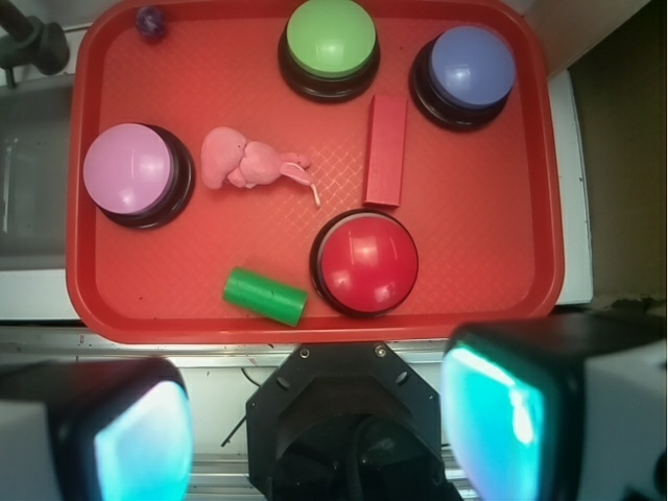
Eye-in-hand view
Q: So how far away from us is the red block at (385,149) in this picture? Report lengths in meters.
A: The camera is 0.276 m from the red block at (385,149).
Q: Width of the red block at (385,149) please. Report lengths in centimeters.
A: Around 2.8 cm across.
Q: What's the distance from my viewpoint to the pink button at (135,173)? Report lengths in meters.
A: Roughly 0.253 m from the viewpoint.
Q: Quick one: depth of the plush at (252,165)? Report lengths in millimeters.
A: 252 mm.
